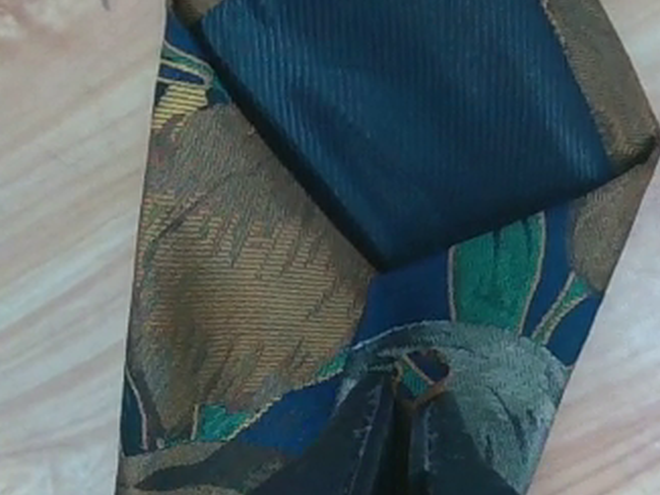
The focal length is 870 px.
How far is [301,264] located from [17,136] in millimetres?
53

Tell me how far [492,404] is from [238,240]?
0.169 feet

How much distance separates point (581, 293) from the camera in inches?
5.62

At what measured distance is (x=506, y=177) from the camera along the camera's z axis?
0.139m

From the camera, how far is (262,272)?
0.153 meters

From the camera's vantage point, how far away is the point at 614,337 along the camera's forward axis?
14.6 cm

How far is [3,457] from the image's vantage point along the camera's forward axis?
17.1cm

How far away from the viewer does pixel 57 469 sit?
0.557 feet

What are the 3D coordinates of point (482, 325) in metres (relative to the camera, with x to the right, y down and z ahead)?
(0.026, 0.013, 0.144)

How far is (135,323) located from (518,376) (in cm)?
6.8

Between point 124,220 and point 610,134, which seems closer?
point 610,134

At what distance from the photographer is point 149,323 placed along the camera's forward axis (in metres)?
0.158

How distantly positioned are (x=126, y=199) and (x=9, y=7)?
0.117 ft

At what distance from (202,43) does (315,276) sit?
42mm

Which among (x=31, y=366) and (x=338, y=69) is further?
(x=31, y=366)

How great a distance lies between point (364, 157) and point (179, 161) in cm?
3.2

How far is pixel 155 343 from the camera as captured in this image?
0.159 m

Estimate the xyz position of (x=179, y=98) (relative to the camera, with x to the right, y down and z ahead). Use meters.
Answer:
(-0.024, -0.024, 0.150)

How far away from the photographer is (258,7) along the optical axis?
14.2 cm

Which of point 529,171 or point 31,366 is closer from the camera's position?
point 529,171

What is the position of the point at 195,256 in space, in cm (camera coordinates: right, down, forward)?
(-2.2, 0.2, 15.4)
